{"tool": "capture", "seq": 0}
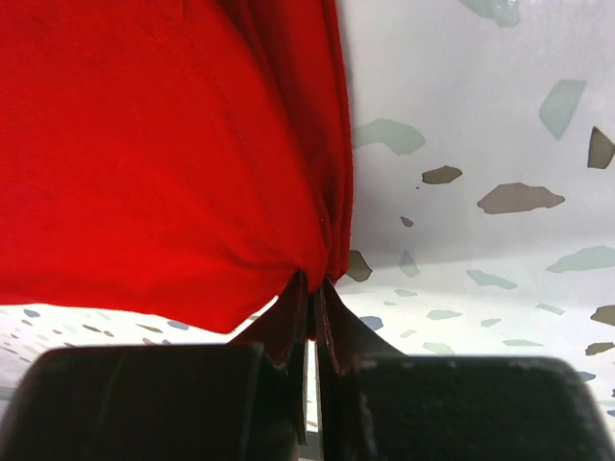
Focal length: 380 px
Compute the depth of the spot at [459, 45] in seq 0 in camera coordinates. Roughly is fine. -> About 77mm
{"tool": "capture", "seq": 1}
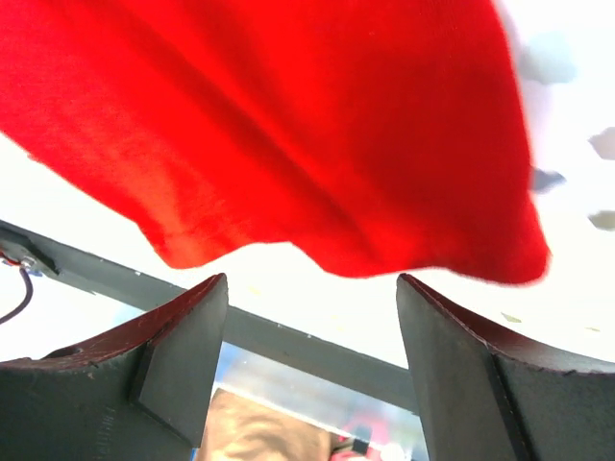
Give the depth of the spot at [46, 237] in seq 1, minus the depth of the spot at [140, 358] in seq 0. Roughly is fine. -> 303mm
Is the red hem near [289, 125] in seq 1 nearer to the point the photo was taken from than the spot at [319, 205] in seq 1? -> Yep
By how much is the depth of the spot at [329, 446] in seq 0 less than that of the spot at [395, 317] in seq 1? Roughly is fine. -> 153mm
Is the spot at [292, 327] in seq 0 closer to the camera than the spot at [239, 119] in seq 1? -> Yep
